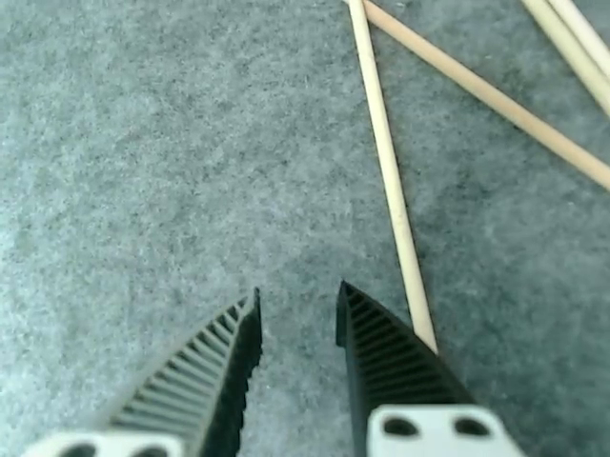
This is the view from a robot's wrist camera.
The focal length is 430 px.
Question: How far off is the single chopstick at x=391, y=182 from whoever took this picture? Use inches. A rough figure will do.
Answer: That's 6 inches.

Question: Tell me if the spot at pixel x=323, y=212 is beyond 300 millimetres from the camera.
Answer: No.

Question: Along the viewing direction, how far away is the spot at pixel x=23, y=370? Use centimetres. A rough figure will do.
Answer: Maybe 16 centimetres.

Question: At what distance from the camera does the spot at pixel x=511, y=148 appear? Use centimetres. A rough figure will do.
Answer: Close to 14 centimetres.

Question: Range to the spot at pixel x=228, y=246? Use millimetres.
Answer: Close to 153 millimetres.

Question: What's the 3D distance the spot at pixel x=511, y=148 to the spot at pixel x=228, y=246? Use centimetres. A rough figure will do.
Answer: Roughly 10 centimetres.

